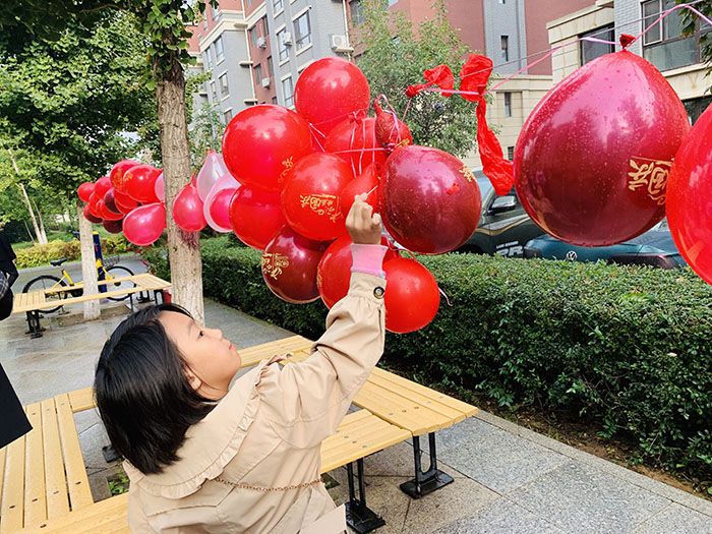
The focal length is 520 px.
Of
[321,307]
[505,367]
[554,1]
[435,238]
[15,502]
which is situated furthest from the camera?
[554,1]

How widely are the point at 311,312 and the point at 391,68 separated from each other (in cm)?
1076

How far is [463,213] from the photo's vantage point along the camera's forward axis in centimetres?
160

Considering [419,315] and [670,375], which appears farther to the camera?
[670,375]

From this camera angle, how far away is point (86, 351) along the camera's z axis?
7.73 meters

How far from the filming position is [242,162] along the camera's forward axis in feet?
7.09

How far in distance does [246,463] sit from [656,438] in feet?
10.4

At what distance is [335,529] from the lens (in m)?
1.38

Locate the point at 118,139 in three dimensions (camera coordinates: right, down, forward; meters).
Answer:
(-4.02, -2.15, 8.84)

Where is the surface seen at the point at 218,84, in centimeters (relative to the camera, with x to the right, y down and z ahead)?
(-981, -1296, 3712)

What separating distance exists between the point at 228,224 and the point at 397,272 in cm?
165

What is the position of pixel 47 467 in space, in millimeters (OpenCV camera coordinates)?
(-1849, 1200, 3123)

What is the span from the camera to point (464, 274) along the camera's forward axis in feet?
15.9

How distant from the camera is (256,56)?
33.3 metres

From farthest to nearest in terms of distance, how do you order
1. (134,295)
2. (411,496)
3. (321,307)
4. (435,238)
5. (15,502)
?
(134,295), (321,307), (411,496), (15,502), (435,238)

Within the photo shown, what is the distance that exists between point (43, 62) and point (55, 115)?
0.77 m

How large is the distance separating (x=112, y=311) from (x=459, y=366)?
7943 millimetres

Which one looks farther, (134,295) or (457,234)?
(134,295)

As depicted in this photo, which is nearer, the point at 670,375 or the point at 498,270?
the point at 670,375

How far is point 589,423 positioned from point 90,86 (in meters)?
7.99

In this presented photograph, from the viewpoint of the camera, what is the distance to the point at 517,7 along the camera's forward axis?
23.4 m

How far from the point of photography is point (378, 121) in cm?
183

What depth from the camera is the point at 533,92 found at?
23.0 meters
